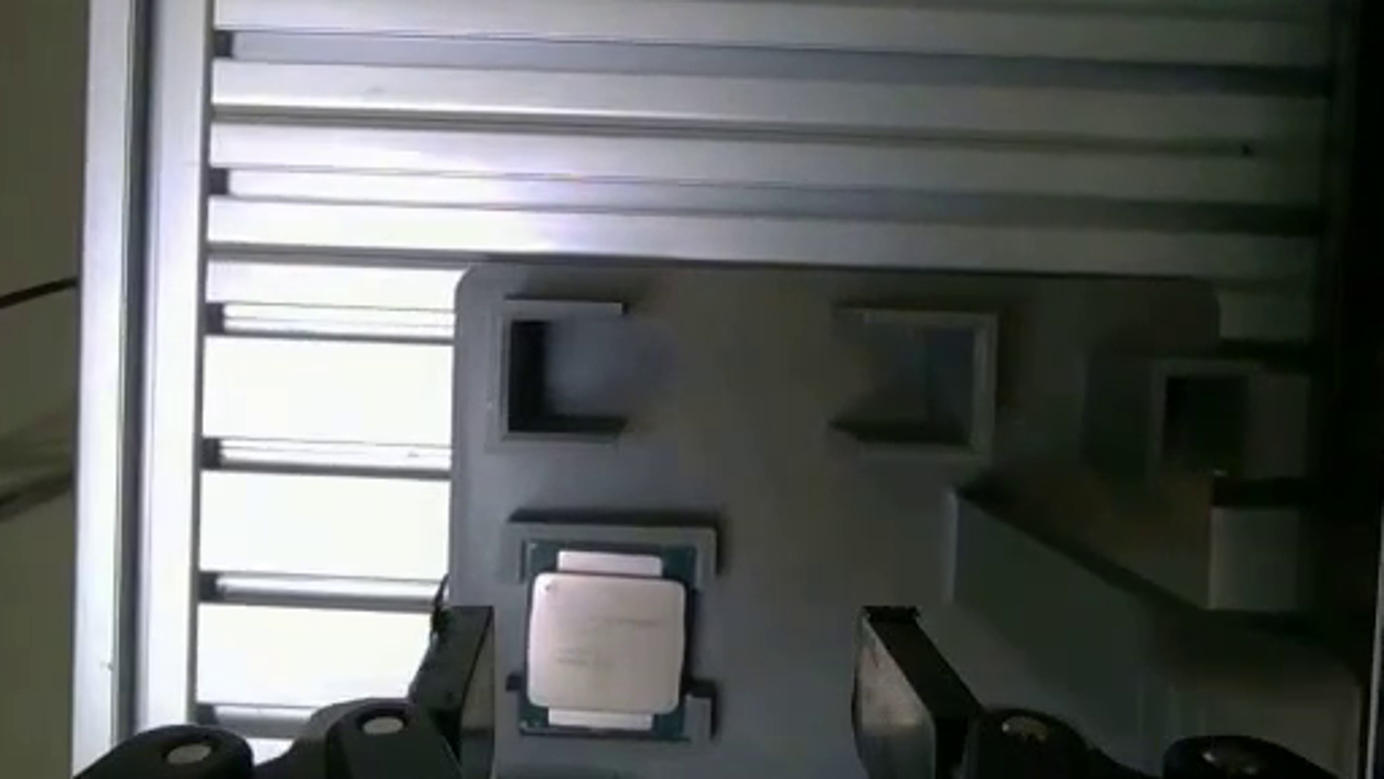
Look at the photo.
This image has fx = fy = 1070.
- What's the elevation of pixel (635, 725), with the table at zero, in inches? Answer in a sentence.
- Its height is 0.7 in.
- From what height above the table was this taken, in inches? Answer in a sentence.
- The camera is at 12.2 in.
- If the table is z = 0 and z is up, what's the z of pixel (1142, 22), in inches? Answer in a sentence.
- It's 0.0 in up.
